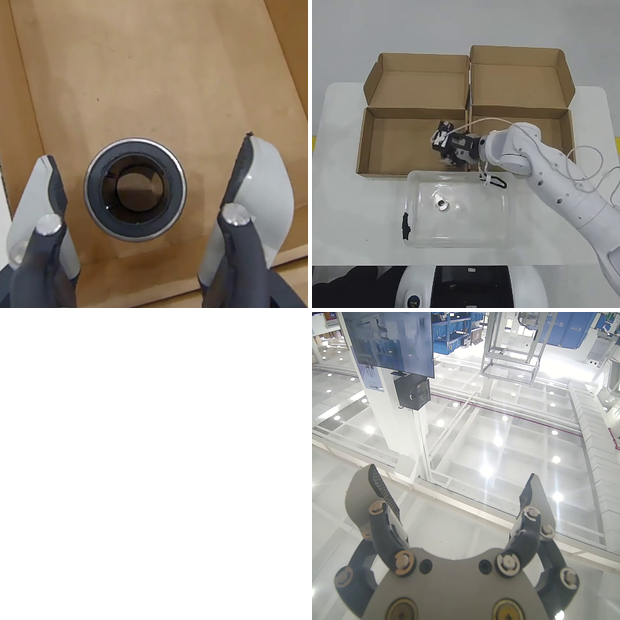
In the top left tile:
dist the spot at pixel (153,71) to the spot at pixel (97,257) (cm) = 14.6
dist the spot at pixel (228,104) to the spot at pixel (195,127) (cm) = 3.2
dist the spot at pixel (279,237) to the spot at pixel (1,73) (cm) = 17.8
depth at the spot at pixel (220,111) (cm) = 20.5
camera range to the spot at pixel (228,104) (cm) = 20.6
